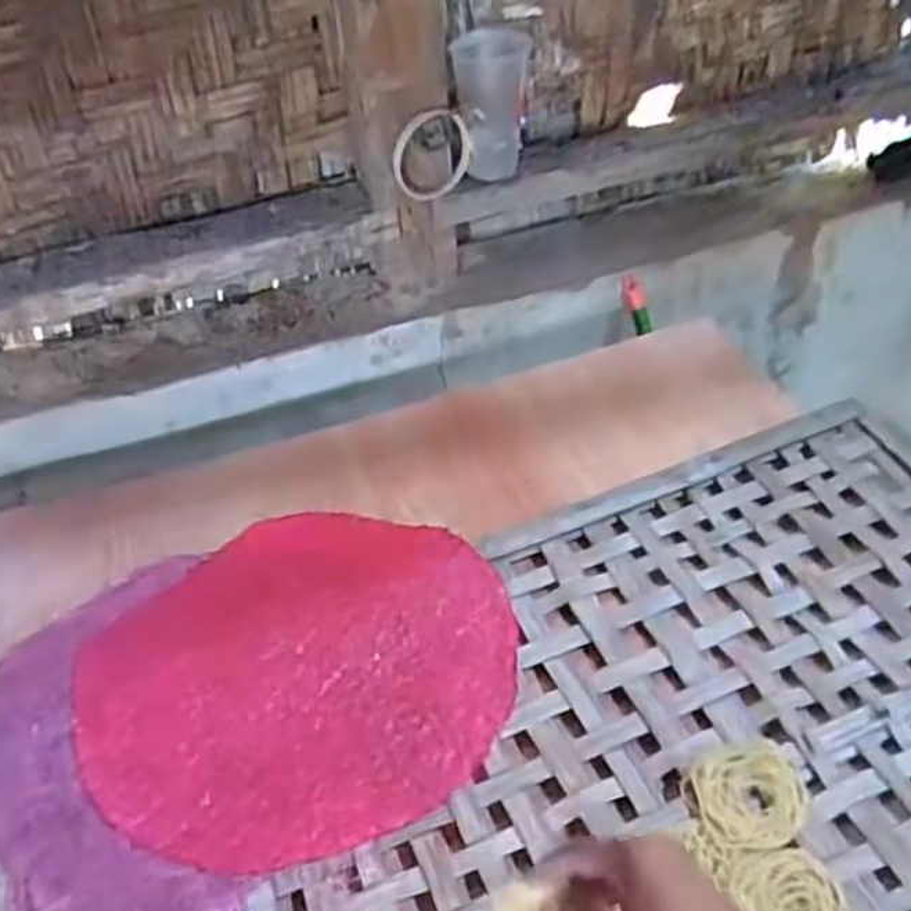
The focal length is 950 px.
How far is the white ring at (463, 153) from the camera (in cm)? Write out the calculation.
Edge pixels: (432, 109), (432, 201)
Real span ≈ 9.5 cm
Span in the image = 201 - 109 = 92 px
Distance from the camera = focal length · real span / span in the image = 950 · 9.5 / 92 = 98.1 cm
